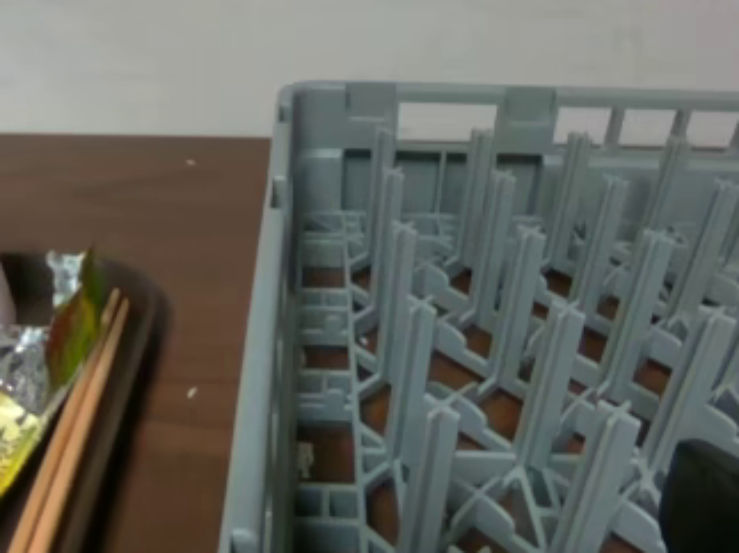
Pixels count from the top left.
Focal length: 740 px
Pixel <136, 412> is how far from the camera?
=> ~33.4 cm
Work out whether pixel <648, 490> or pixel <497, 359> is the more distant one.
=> pixel <497, 359>
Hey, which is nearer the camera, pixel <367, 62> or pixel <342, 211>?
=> pixel <342, 211>
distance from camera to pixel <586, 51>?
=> ~58.7 cm
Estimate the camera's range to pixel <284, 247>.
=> ~28.6 cm
